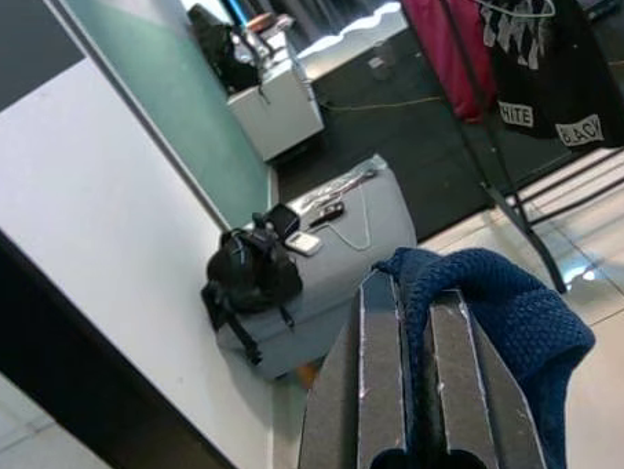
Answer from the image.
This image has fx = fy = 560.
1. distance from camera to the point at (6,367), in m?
0.958 m
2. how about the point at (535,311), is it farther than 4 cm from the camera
yes
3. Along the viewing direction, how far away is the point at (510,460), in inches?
2.6 in
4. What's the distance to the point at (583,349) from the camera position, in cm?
10.0 cm
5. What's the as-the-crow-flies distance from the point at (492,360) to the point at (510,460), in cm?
1.5 cm
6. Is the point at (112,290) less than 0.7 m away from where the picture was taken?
no
